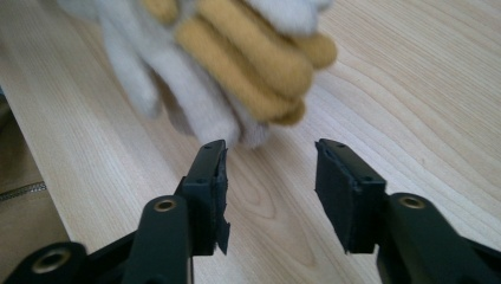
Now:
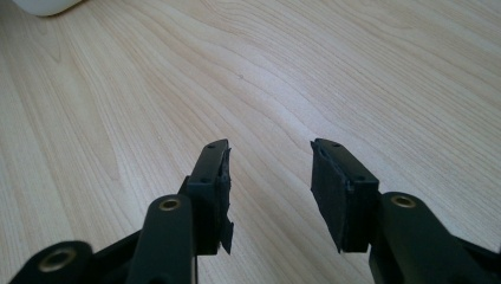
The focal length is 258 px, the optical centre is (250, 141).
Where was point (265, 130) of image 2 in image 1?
hidden
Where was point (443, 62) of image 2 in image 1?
[441, 12]
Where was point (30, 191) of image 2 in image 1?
[106, 108]
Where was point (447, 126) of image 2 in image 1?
[442, 58]
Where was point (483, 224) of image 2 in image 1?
[467, 122]
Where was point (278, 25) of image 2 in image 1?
out of view
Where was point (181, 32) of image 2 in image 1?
out of view
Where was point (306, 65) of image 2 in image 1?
[332, 14]
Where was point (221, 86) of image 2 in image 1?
hidden
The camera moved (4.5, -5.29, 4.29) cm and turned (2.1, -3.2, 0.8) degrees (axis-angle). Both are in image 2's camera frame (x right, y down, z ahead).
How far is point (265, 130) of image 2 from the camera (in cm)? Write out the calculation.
Same point in image 1: hidden, so can't triangulate
Estimated depth ≈ 17.3 cm
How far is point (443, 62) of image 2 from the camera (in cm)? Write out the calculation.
Same point in image 1: (441, 12)
Lens distortion: small
With the camera's turn undone = (441, 12) rotated by (-2.1, 3.2, -0.8) degrees = (459, 15)
Parallax in y = 15 - 62 = -47 px
Pixels from centre = 15 - 141 = -126 px
Depth = (focal length × move down - pixels from centre × move ahead) / parallax = (258 × (-5.29) - (-126) × 4.29) / (-47) = (-1364.82 - (-540.54)) / (-47) = -824.28 / (-47) = 17.5 cm
